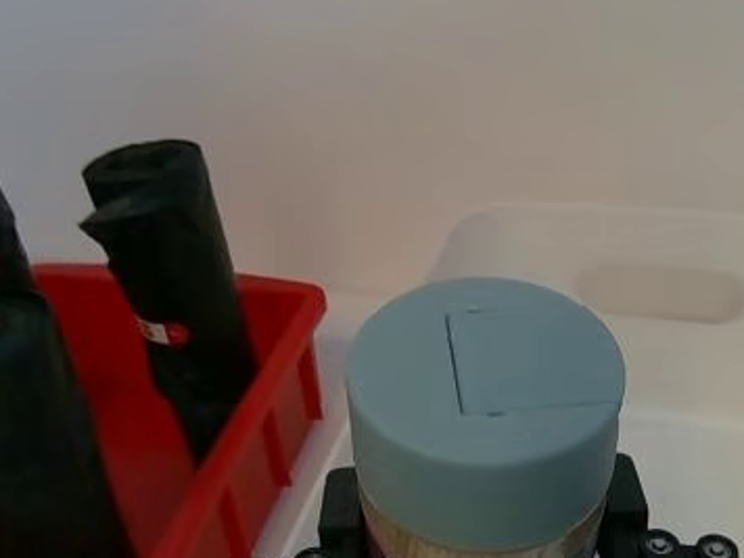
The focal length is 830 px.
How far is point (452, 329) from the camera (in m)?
0.139
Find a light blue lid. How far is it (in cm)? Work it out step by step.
Position in the image: (485, 381)
Endpoints: (485, 279), (485, 548)
Size in pixels = 548 - 279 = 269 px
Physical size ≈ 4.5 cm
Distance = focal length × physical size / size in pixels = 830 × 4.5 / 269 = 13.9 cm
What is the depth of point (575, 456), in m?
0.119
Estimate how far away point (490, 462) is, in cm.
11.4
